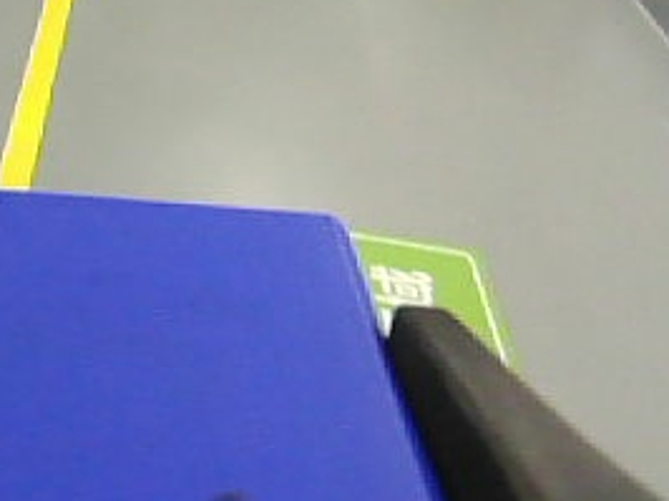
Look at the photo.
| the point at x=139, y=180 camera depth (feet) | 7 |
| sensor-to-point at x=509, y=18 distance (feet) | 10 |
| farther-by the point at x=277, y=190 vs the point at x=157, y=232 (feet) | 7 |
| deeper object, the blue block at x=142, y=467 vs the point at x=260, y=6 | point at x=260, y=6 |
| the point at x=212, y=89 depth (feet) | 8 |
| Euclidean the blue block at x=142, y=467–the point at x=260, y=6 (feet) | 9 |
